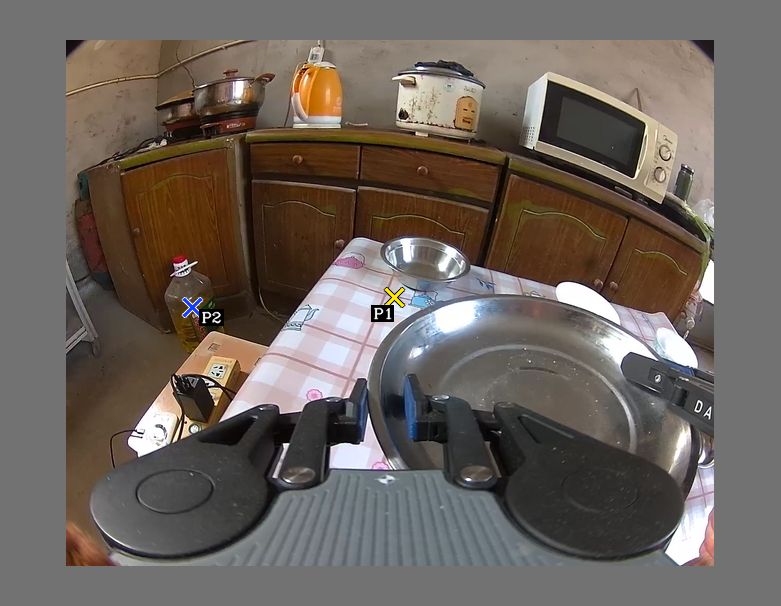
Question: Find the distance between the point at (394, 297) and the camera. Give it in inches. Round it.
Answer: 20 in

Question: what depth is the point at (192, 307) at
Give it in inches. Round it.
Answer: 31 in

